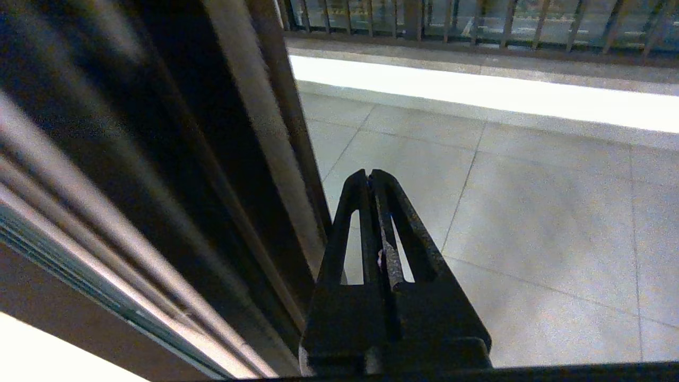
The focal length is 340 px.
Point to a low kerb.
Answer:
(477,90)

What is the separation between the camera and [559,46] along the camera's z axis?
4.607ft

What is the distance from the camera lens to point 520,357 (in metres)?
0.954

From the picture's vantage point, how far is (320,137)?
1.659 m

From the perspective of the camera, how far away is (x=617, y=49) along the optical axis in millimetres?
1324

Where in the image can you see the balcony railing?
(477, 22)

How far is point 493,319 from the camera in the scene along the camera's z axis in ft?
3.351
